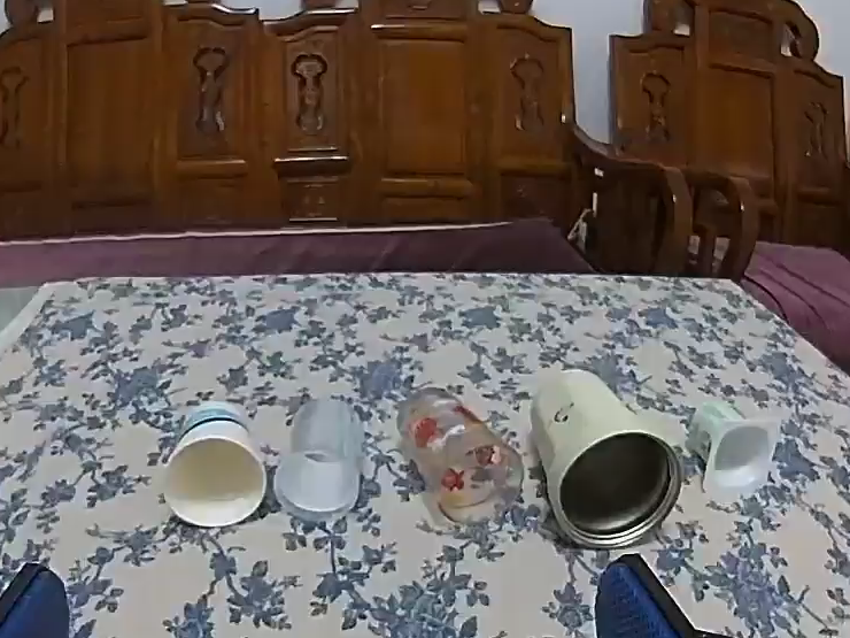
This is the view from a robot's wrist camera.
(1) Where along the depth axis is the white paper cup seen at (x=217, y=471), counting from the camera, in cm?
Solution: 47.4 centimeters.
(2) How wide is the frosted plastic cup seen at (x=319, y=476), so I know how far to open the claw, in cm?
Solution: 5.2 centimeters.
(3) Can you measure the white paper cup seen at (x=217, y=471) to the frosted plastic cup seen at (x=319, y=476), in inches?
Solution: 2.8 inches.
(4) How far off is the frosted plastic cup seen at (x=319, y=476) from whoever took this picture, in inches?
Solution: 18.9 inches.
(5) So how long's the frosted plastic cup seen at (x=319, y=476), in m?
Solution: 0.090 meters.
